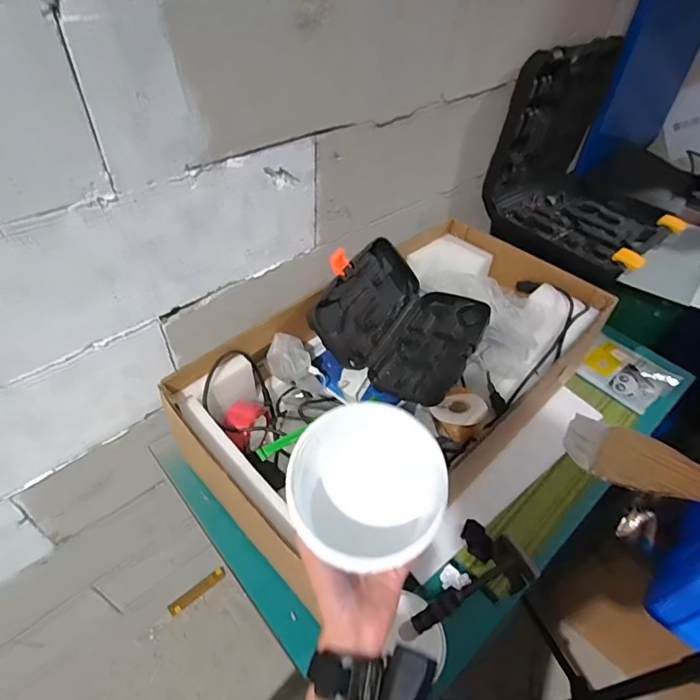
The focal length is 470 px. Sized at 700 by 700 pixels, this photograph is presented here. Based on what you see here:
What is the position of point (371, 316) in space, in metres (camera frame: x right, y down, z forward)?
(0.039, -0.061, 0.855)

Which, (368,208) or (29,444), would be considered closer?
(29,444)

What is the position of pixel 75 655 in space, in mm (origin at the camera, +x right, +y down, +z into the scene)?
(-614, 684, 1046)

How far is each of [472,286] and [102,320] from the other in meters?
0.645

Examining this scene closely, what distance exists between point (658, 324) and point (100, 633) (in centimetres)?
147.9

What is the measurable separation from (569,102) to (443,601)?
1129 mm

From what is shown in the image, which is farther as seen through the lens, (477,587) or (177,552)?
(177,552)

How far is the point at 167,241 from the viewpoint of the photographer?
62.6 cm

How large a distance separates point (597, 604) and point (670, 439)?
17.78 inches

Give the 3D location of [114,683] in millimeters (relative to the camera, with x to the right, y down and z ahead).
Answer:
(-543, 770, 1078)

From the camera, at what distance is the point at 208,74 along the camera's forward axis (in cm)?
54.7

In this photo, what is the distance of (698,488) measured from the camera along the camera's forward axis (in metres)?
0.344

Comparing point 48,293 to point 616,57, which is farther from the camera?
point 616,57

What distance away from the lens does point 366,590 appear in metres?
0.425

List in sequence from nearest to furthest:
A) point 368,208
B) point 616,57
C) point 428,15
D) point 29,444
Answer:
1. point 29,444
2. point 428,15
3. point 368,208
4. point 616,57

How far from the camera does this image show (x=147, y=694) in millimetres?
1079

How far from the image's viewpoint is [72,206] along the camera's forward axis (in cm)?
52.4

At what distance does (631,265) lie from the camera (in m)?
1.030

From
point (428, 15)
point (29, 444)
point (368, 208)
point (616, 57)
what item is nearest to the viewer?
point (29, 444)

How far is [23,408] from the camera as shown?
0.613 metres

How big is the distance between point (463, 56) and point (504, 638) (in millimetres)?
1308

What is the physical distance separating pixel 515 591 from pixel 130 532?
75.5cm

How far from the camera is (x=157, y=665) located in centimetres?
111.6
